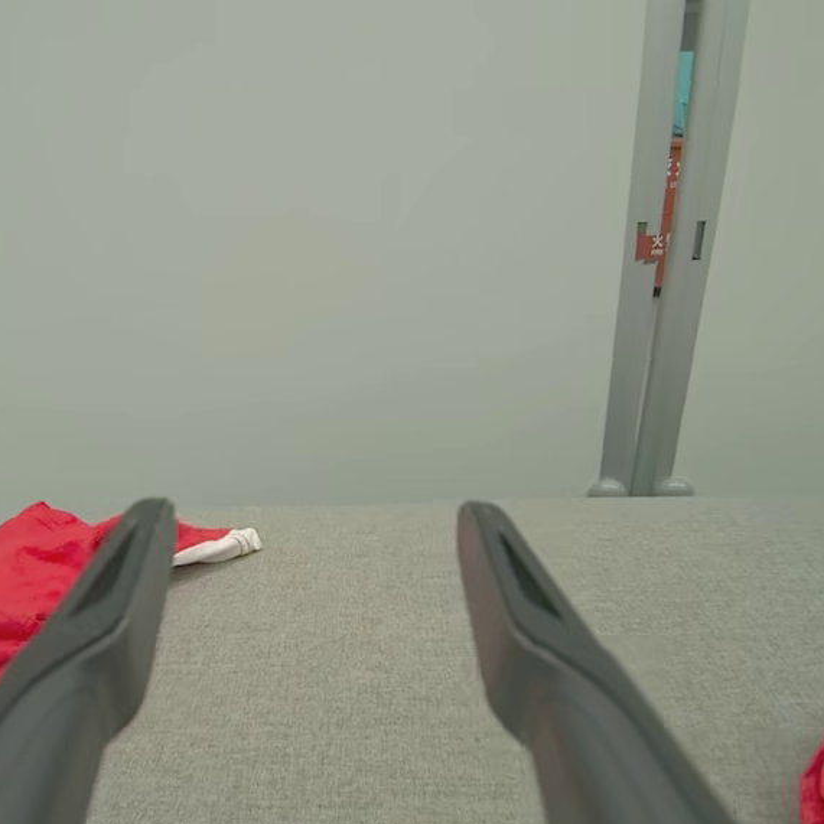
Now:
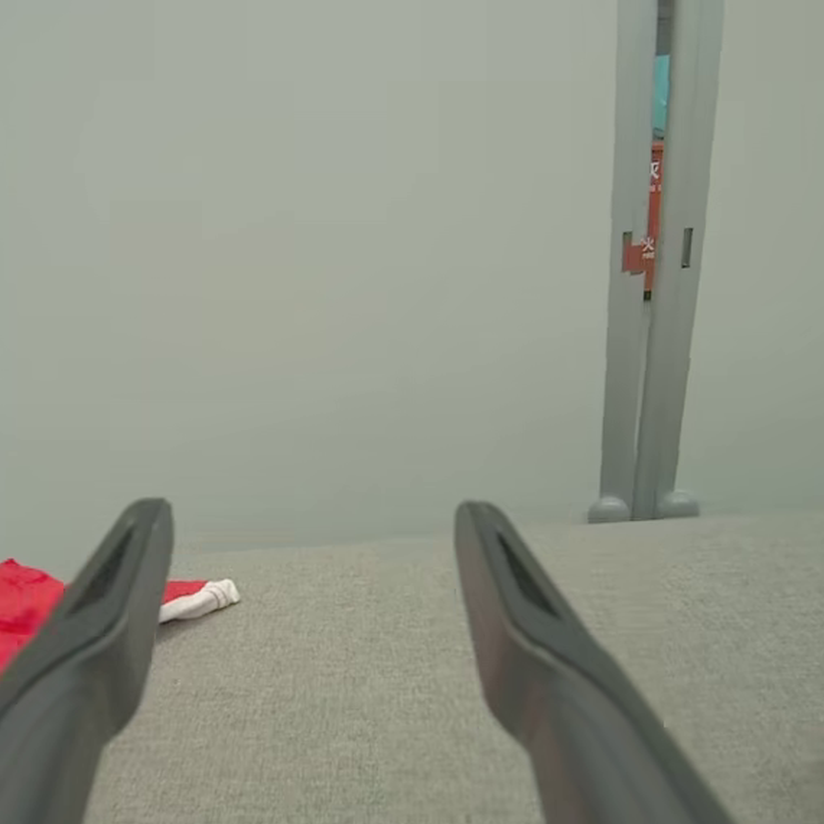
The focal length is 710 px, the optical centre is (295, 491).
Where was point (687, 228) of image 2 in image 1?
[700, 221]
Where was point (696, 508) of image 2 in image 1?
[692, 490]
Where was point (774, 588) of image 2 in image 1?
[763, 557]
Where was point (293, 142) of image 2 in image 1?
[324, 116]
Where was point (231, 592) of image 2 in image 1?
[254, 540]
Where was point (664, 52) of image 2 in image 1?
[689, 48]
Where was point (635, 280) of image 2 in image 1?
[647, 270]
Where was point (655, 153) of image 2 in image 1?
[674, 150]
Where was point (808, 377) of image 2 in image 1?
[807, 373]
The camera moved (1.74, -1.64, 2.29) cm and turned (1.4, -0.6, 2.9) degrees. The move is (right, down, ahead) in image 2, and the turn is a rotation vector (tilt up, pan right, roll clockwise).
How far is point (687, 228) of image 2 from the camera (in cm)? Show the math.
Same point in image 1: (700, 221)
Lens distortion: small
With the camera's turn undone = (700, 221) rotated by (-1.4, 0.6, -2.9) degrees = (692, 219)
Shift in y = 219 − 228 = -9 px, too small to triangulate
Depth ≈ 62.9 cm
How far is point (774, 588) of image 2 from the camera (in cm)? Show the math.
Same point in image 1: (763, 557)
Lens distortion: small
With the camera's turn undone = (763, 557) rotated by (-1.4, 0.6, -2.9) degrees = (778, 551)
Shift in y = 551 − 588 = -37 px
Pixels from centre = 551 − 491 = 60 px
Depth = (focal length × move down − pixels from centre × move ahead) / shift = (710 × (-1.64) − 60 × 2.29) / (-37) = (-1164.4 − 137.4) / (-37) = -1301.8 / (-37) = 35.2 cm
